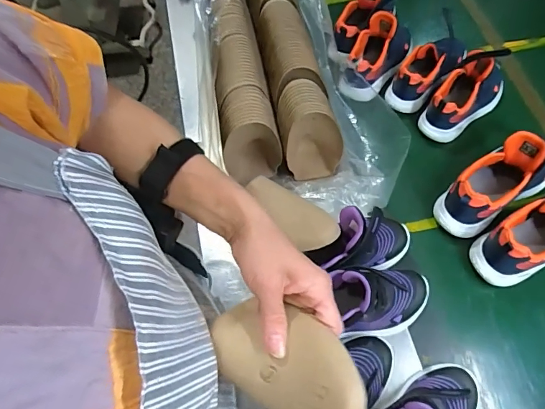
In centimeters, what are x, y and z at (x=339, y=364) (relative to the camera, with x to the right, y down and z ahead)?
(5.2, 12.3, 31.3)

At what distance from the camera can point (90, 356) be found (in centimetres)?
21.3

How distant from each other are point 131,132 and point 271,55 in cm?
33.7

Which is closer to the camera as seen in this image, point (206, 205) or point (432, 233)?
point (206, 205)

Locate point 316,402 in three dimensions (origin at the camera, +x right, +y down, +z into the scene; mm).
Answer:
(34, 151, 312)

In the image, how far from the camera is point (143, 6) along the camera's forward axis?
181.5 cm

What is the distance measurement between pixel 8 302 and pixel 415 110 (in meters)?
0.714

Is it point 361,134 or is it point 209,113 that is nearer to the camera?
point 209,113

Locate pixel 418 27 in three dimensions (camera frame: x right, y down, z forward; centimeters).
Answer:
(29.5, -35.4, 80.4)

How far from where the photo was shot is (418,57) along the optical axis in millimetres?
746

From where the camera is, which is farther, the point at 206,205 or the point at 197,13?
the point at 197,13

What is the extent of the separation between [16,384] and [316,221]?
1.301 ft

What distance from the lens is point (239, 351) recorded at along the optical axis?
347mm

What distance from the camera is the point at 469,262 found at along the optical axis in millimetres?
610

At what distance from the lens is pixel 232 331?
35.2 centimetres

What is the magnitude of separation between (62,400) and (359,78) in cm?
66.1

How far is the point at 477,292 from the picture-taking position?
60.3cm

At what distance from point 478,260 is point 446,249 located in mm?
54

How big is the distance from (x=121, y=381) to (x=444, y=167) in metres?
0.630

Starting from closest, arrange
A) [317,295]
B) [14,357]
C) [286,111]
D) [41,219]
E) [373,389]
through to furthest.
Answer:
[14,357] < [41,219] < [317,295] < [373,389] < [286,111]

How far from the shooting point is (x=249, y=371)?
0.343m

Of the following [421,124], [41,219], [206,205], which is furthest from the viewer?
[421,124]

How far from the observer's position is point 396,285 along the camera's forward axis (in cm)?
53.5
